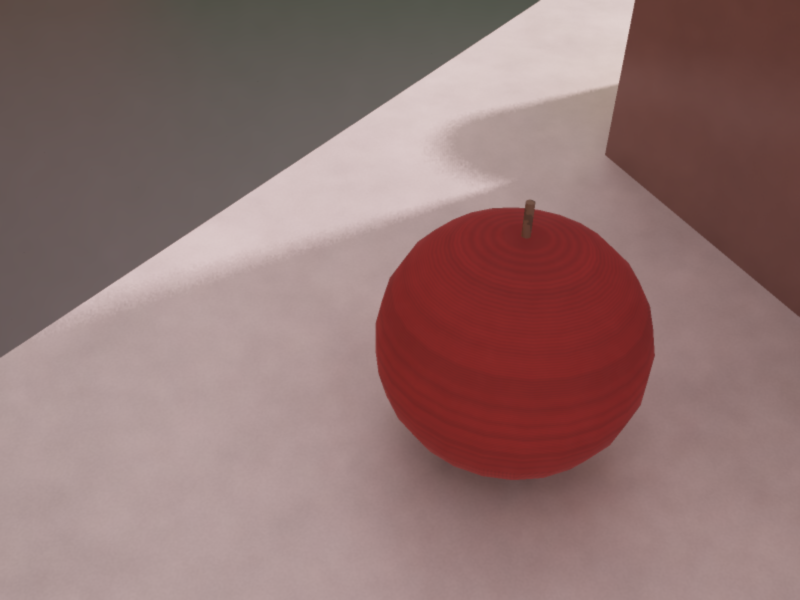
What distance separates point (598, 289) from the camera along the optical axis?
206 mm

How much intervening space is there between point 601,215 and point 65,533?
9.71 inches

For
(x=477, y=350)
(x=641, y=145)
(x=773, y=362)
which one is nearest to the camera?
(x=477, y=350)

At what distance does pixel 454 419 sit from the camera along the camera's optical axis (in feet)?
0.679

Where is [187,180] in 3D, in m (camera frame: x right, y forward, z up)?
(-0.552, 2.130, 0.310)

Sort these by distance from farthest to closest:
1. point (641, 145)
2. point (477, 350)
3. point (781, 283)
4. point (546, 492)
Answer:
point (641, 145) → point (781, 283) → point (546, 492) → point (477, 350)

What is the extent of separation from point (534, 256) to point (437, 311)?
2.8 cm

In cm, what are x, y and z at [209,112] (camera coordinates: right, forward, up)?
(-56.9, 244.8, 56.0)

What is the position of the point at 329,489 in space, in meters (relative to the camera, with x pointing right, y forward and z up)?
(-0.020, 0.238, -0.055)

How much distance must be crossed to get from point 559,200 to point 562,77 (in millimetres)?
141

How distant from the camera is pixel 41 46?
282.9cm

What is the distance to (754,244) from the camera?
1.050ft

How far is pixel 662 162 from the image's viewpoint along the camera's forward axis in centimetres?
36.3

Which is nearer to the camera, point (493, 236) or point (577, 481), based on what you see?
point (493, 236)

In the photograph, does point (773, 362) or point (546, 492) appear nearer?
point (546, 492)

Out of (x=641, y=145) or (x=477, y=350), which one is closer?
(x=477, y=350)

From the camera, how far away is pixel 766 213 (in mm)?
311

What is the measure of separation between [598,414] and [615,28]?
16.10 inches

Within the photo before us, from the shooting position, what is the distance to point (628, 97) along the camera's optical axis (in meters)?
0.376

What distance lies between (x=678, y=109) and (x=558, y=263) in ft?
0.571

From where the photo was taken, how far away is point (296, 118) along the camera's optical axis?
2428 mm

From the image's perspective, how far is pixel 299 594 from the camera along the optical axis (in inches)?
8.33

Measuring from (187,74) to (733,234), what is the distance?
2576 millimetres
